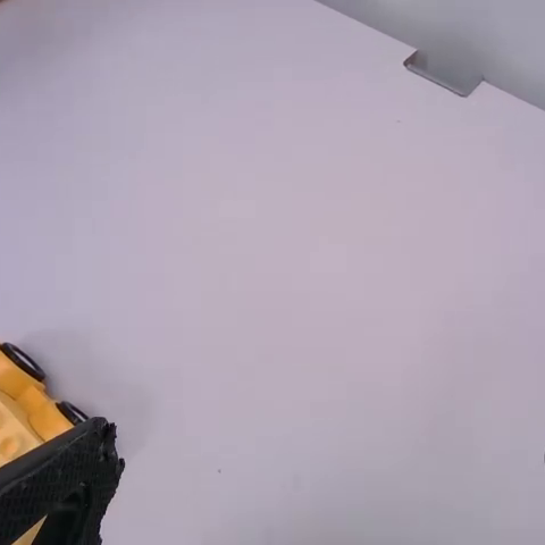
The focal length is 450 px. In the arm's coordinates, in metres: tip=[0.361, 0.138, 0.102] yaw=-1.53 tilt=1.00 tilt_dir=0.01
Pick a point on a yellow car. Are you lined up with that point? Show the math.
Yellow car: pixel (11, 414)
Where the gripper would land, going straight down: (319, 500)
Gap right in the image ≈ -0.137 m
Gap up in the image ≈ 0.031 m
Image right, in the arm's axes = (cos(yaw), sin(yaw)) = (cos(-1.53), sin(-1.53)) = (0.041, -0.999)
Image up, in the arm's axes = (-sin(yaw), cos(yaw)) = (0.999, 0.041)
Move = gap right · image right + gap up · image up = -0.137 · (0.041, -0.999) + 0.031 · (0.999, 0.041) = (0.025, 0.138) m
Target = tip + move = (0.361, 0.138) + (0.025, 0.138) = (0.386, 0.276) m
Distance to move = √(0.025² + 0.138²) = 0.140 m
Lined up (within 0.02 m)? 0.140 ≥ 0.02, so no
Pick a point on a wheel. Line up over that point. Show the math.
Wheel: pixel (24, 362)
Where the gripper would land, going straight down: (319, 500)
Gap right in the image ≈ -0.150 m
Gap up in the image ≈ 0.060 m
Image right, in the arm's axes = (cos(yaw), sin(yaw)) = (cos(-1.53), sin(-1.53)) = (0.041, -0.999)
Image up, in the arm's axes = (-sin(yaw), cos(yaw)) = (0.999, 0.041)
Move = gap right · image right + gap up · image up = -0.150 · (0.041, -0.999) + 0.060 · (0.999, 0.041) = (0.054, 0.152) m
Target = tip + move = (0.361, 0.138) + (0.054, 0.152) = (0.415, 0.290) m
Distance to move = √(0.054² + 0.152²) = 0.161 m
Lined up before the move (within 0.02 m)? 0.161 ≥ 0.02, so no
